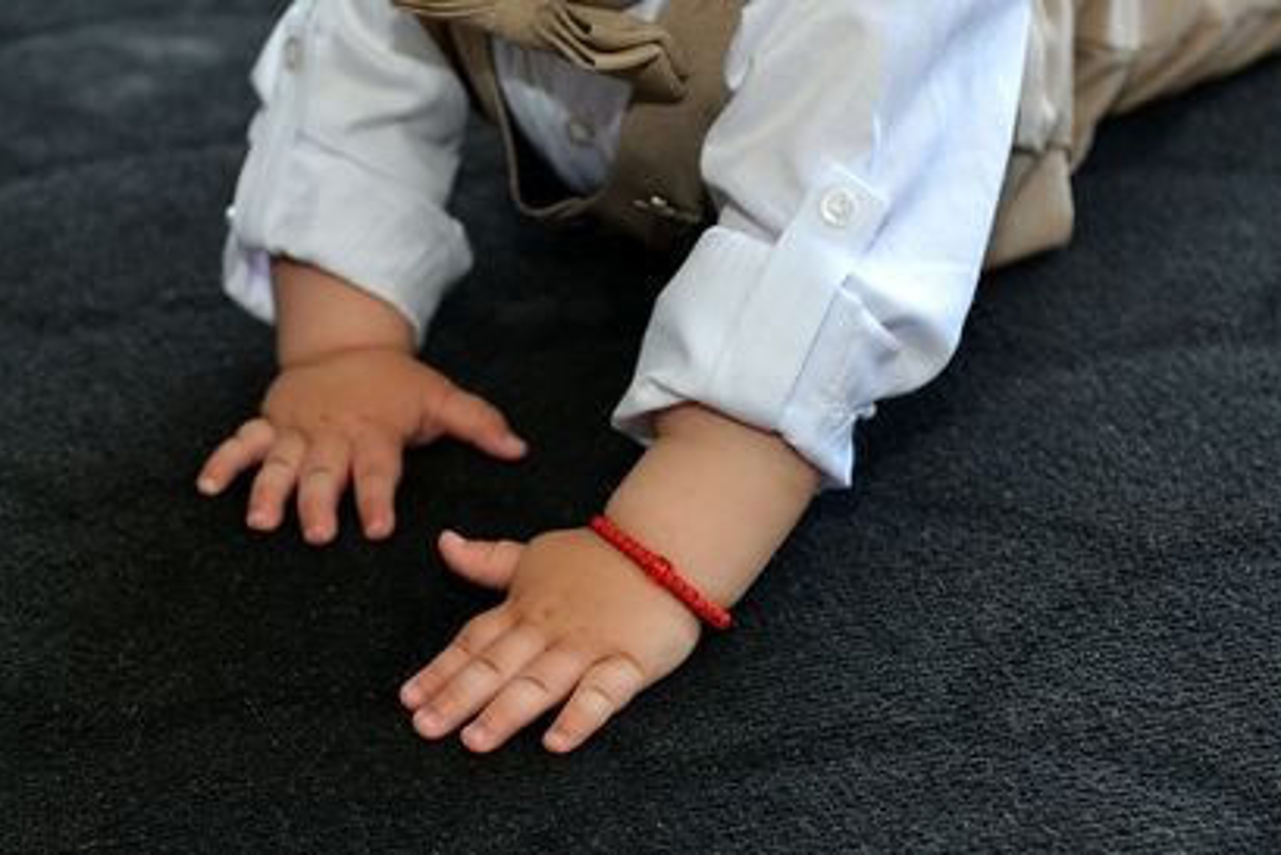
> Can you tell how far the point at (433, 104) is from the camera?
92.9 cm
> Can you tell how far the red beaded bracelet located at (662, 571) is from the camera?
79.3 cm
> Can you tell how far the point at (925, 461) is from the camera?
86.2 cm
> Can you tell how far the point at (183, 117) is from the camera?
110.2 cm
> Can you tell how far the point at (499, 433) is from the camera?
88.4 cm
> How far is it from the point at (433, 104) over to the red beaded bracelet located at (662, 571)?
20.0 cm
